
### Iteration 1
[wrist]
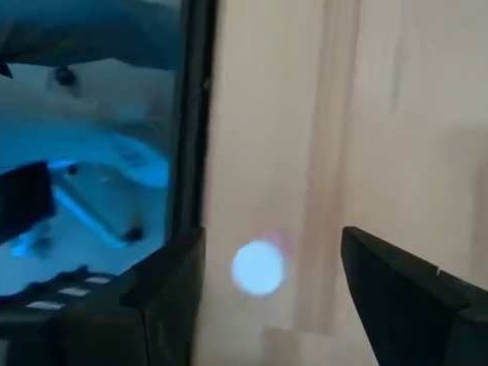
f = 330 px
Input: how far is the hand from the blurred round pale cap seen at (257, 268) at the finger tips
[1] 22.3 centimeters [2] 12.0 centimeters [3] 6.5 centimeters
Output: [3] 6.5 centimeters

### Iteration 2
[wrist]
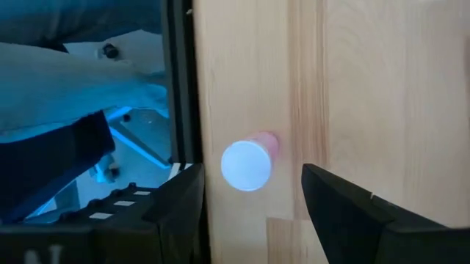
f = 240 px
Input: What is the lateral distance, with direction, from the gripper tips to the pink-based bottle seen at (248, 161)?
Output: left 0.4 centimeters
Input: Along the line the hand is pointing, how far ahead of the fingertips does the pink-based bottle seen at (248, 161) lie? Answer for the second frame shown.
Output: 1.2 centimeters
